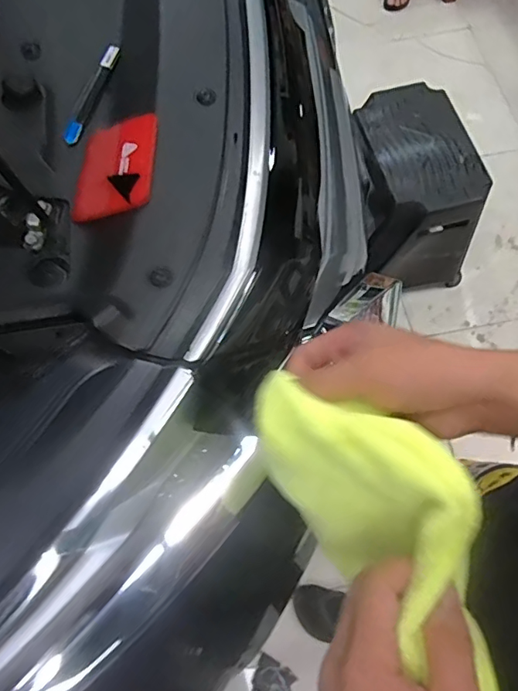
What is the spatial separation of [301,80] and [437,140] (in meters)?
0.785

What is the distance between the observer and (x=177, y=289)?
1.305ft

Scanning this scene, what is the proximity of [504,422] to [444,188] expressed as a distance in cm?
99.4

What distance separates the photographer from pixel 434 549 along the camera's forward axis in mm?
260

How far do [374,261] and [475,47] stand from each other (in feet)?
3.564

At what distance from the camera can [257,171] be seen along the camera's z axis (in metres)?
0.459

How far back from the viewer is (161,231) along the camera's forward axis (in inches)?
16.37

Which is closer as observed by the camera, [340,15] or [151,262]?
[151,262]

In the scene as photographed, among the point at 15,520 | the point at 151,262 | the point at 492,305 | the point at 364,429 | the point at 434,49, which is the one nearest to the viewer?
the point at 364,429

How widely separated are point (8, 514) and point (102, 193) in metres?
0.262

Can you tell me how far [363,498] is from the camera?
31.1cm

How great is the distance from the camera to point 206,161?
0.450 meters

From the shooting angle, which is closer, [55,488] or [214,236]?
[55,488]

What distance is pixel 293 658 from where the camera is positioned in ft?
3.930

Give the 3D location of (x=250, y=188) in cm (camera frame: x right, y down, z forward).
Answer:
(-0.7, -13.8, 45.2)

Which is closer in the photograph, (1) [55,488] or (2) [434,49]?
(1) [55,488]

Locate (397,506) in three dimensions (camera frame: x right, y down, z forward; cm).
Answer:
(8.1, 9.4, 29.8)

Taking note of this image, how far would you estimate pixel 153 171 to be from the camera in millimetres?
435

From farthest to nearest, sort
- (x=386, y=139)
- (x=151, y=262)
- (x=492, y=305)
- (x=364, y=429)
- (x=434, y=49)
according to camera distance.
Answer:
(x=434, y=49), (x=492, y=305), (x=386, y=139), (x=151, y=262), (x=364, y=429)

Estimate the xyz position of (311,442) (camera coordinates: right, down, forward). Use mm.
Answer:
(32, 59, 310)

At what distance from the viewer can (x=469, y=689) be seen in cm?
23.1

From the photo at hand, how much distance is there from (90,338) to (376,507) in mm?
226

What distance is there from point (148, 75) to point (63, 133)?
98 mm
